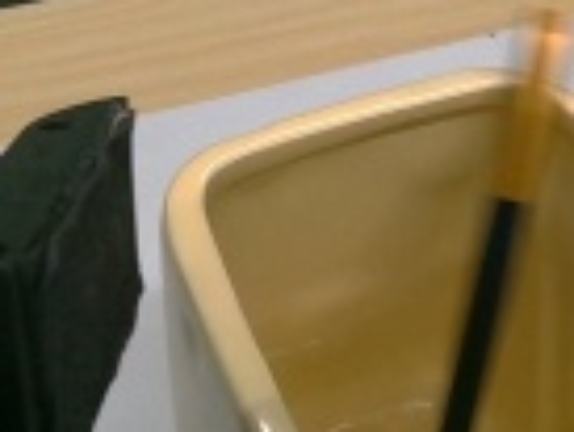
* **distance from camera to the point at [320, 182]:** 16.8 centimeters
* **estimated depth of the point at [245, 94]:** 32.7 centimeters
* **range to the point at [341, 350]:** 21.1 centimeters
